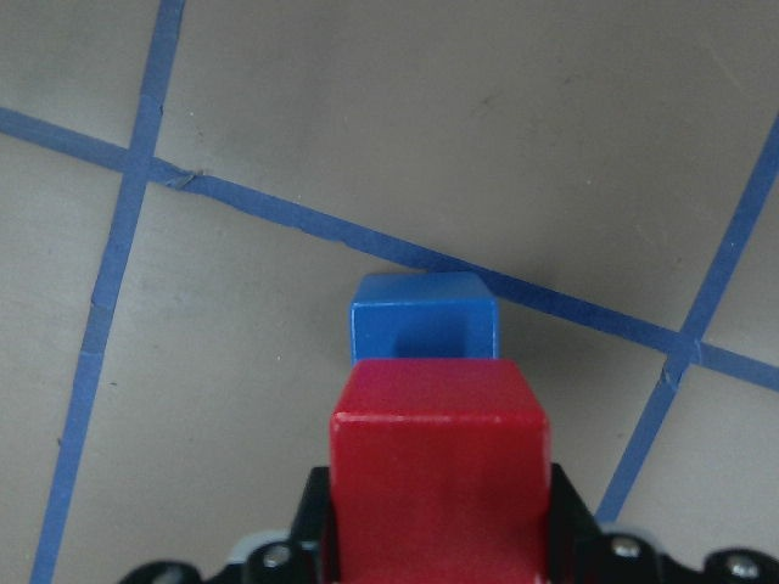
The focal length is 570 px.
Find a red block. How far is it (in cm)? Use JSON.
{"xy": [440, 441], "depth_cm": 12.9}
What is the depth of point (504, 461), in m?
0.129
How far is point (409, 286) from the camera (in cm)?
20.8
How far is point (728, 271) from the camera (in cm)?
23.2
